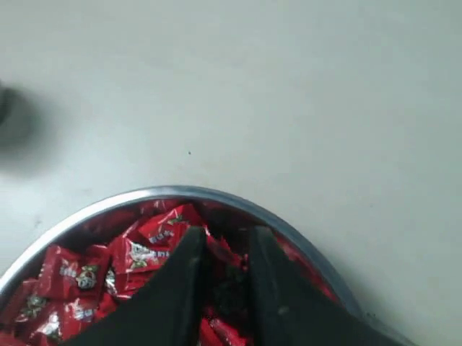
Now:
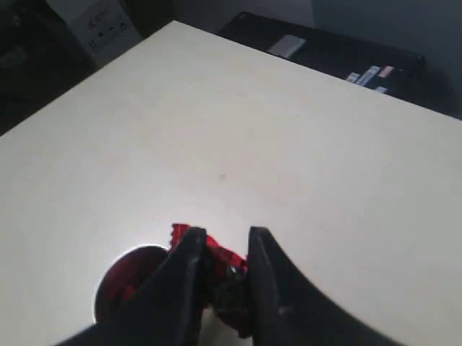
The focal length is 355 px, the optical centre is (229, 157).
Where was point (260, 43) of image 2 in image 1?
out of view
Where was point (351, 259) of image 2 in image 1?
[132, 33]
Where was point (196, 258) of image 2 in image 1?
on the gripper
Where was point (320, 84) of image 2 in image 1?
out of view
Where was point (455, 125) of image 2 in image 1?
out of view
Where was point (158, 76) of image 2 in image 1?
out of view
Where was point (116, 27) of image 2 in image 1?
out of view
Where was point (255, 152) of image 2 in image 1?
out of view
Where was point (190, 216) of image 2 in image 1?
out of view
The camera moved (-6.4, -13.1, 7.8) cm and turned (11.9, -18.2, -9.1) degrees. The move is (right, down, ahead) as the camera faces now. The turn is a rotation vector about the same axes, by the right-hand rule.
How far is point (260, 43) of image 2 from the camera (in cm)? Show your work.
Match in image 1: out of view, so can't triangulate
Estimated depth ≈ 90.2 cm
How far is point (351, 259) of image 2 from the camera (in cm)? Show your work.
Match in image 1: (132, 33)
Lens distortion: small
Without the rotation = (132, 33) rotated by (-11.9, 18.2, 9.1) degrees = (262, 110)
Parallax in y = 110 - 259 = -149 px
Pixels from centre = 110 - 157 = -47 px
Depth = (focal length · move down - pixels from centre · move ahead) / parallax = (355 · (-13.1) - (-47) · 7.8) / (-149) = (-4650.5 - (-366.6)) / (-149) = -4283.9 / (-149) = 28.8 cm
